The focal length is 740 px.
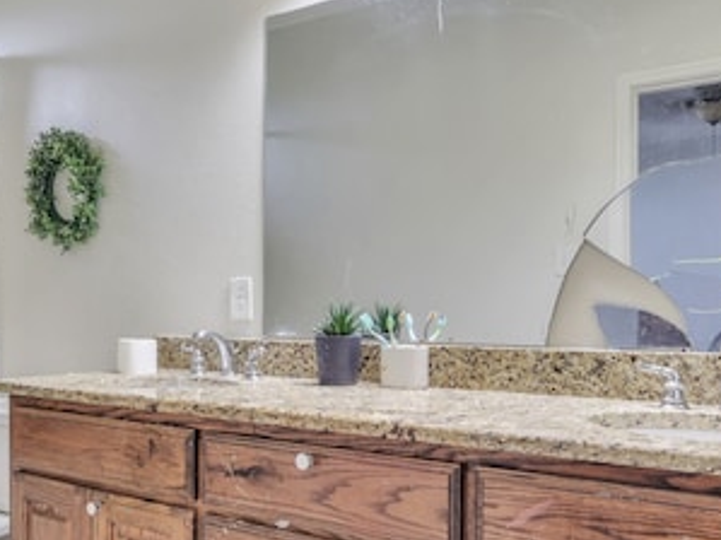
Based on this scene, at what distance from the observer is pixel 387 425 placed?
1.17 metres

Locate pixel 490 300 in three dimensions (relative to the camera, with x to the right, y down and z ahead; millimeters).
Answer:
(304, 75, 1766)

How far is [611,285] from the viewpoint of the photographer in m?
1.61

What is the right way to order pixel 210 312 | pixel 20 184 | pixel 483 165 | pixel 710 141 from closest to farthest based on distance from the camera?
pixel 710 141 → pixel 483 165 → pixel 210 312 → pixel 20 184

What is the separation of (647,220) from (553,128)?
301 mm

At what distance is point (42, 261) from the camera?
266cm

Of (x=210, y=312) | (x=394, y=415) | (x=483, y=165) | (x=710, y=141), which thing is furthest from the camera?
(x=210, y=312)

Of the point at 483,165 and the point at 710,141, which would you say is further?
the point at 483,165

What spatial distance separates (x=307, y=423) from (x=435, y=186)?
0.82m

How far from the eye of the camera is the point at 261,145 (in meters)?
2.15

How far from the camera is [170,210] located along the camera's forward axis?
7.65 ft

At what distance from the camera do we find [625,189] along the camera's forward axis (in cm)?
161

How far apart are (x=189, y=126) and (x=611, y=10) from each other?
48.9 inches

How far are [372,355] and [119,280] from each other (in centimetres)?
101

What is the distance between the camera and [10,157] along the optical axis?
2.79 m

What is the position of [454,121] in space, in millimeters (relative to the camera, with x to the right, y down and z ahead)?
(226, -356, 1858)

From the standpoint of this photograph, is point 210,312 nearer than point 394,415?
No

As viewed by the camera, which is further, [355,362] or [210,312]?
[210,312]

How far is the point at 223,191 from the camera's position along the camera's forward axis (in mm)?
2211

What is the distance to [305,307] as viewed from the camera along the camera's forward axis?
2.05 m

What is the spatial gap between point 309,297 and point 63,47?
54.3 inches

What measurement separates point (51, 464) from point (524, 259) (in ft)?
3.86

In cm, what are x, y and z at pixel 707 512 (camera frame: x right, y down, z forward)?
(44, 31, 94)
